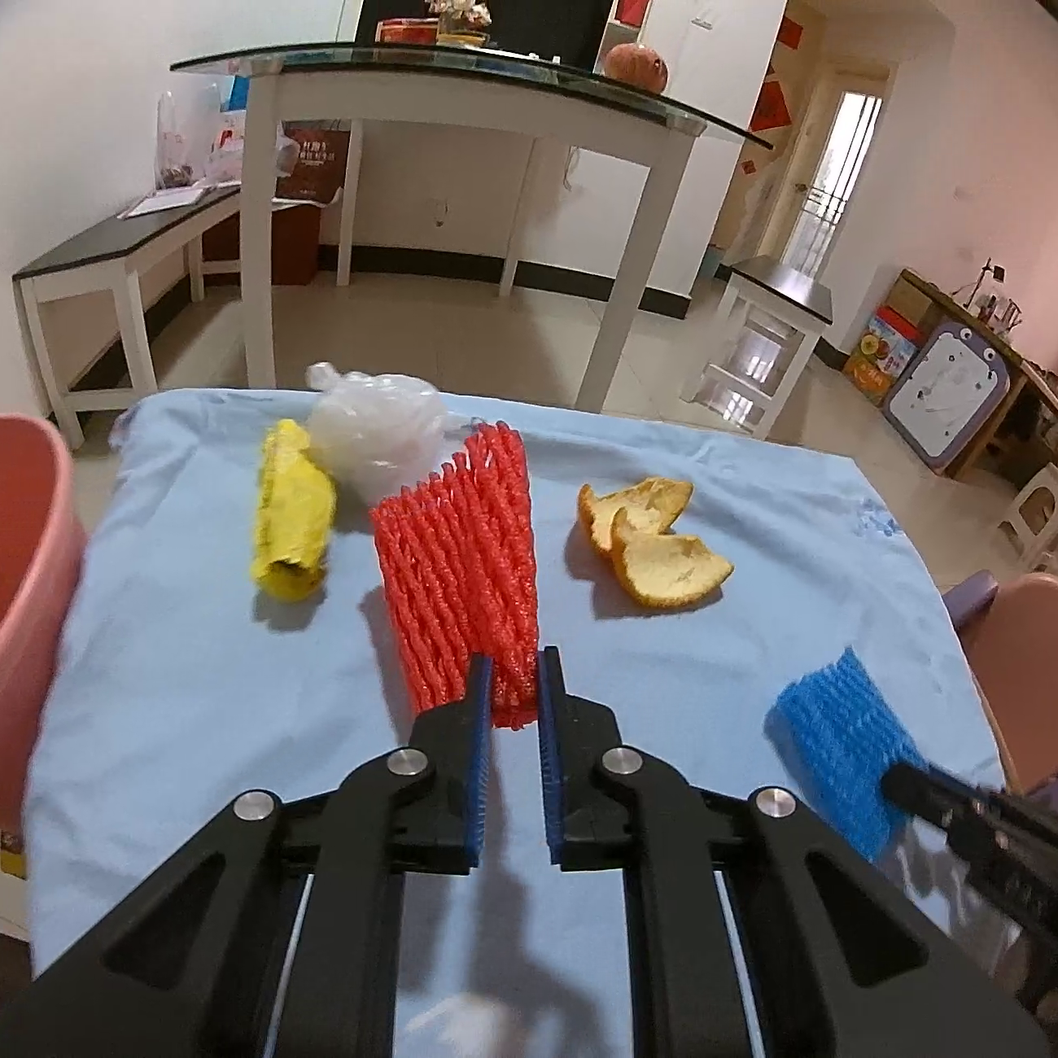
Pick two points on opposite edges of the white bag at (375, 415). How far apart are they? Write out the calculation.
Physical span ≈ 5.7 cm
Endpoints: (325, 471), (412, 376)
Span in pixels = √((412 - 325)² + (471 - 376)²) = 129 px
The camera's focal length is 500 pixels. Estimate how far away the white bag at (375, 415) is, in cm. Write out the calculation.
Distance from the camera = focal length · physical span / span in pixels = 500 · 5.7 / 129 = 22.1 cm
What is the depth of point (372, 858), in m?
0.055
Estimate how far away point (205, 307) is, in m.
1.319
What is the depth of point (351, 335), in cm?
131.9
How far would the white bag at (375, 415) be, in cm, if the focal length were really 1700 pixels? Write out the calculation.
Distance from the camera = focal length · physical span / span in pixels = 1700 · 5.7 / 129 = 75.1 cm
